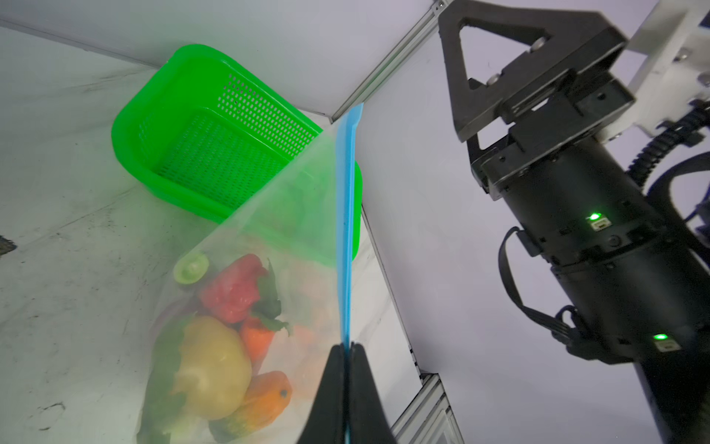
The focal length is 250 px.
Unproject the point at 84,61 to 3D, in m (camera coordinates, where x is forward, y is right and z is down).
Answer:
(0.364, -0.386, -0.214)

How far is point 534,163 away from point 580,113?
27 mm

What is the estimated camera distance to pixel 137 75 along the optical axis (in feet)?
1.340

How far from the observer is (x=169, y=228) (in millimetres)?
362

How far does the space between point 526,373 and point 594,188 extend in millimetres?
553

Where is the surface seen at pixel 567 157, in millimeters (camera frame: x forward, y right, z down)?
(136, 119, -31)

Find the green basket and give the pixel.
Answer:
(146, 153)

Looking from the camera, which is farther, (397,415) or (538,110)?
(397,415)

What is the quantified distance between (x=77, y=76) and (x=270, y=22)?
30.2 cm

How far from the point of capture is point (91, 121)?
1.131 ft

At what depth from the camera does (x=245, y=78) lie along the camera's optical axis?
43.5 cm

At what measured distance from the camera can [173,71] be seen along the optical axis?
0.348 m

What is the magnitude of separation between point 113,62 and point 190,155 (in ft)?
0.557

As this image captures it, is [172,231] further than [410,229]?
No

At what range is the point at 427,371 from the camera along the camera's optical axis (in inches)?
26.16

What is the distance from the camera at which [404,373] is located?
566 mm

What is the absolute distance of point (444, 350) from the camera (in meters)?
0.628

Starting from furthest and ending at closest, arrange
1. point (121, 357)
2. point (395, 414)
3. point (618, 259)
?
point (395, 414) > point (121, 357) > point (618, 259)
